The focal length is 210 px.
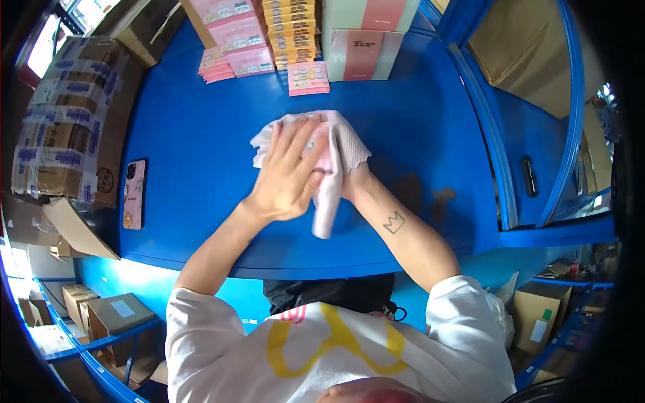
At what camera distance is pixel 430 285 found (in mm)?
259

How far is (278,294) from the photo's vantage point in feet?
1.658

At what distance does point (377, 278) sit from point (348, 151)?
1.394ft

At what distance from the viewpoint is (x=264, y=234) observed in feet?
1.062

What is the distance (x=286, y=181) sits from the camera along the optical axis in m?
0.282

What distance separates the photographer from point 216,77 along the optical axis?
382 mm

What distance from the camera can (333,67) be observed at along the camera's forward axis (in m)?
0.342

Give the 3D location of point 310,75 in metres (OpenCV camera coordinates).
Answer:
(-0.002, -0.225, 0.364)

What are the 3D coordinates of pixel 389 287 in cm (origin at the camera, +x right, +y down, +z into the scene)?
(23.3, 29.6, 54.6)

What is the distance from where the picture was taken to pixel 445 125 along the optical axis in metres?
0.350

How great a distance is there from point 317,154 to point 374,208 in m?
0.111

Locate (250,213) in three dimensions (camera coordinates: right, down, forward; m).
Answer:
(-0.090, 0.035, 0.290)

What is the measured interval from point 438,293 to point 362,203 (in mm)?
186

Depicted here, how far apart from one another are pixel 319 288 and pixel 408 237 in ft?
1.076

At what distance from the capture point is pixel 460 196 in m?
0.327

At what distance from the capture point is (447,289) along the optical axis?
0.228 meters

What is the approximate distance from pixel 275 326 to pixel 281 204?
265mm
